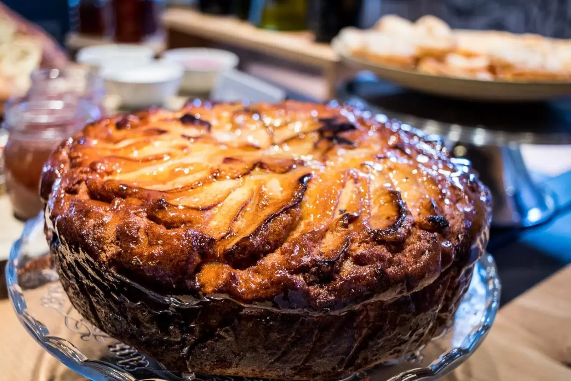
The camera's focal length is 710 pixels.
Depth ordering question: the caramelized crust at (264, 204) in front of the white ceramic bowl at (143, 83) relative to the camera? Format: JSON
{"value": true}

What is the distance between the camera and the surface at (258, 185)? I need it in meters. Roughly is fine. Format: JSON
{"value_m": 0.41}

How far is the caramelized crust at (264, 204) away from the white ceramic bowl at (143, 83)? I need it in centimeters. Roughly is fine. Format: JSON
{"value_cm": 33}

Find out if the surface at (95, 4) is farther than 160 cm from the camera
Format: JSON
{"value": false}

